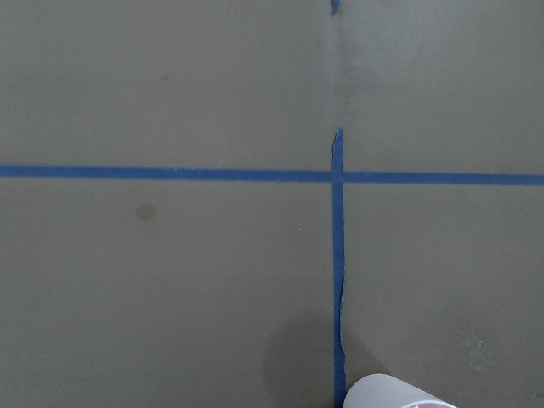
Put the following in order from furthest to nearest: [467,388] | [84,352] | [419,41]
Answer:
[419,41]
[467,388]
[84,352]

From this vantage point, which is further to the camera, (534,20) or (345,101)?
(534,20)

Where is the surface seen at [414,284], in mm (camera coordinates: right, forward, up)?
(118, 330, -65)

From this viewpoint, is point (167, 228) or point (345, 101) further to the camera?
point (345, 101)

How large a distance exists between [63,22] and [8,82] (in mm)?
64

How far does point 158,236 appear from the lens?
0.31 metres

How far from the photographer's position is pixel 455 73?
352 millimetres

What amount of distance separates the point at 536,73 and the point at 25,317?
47.9cm

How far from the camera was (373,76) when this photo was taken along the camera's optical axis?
13.51 inches

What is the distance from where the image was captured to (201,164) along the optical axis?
1.046 feet

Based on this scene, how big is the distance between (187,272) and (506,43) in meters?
0.35

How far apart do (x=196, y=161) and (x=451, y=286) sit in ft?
0.78

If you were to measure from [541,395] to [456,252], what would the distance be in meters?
0.14

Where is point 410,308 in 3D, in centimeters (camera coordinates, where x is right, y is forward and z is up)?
(11.5, 32.8, -8.4)

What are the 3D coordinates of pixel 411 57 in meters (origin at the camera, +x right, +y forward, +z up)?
(0.123, 0.349, 0.132)

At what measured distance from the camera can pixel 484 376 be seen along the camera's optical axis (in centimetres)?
32.9

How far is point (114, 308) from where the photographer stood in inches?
11.87

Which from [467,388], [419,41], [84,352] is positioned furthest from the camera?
[419,41]

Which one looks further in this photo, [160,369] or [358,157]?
[358,157]

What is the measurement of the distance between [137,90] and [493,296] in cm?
34.3

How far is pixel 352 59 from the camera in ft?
1.12

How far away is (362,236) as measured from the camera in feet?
1.08

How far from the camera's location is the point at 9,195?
300 millimetres
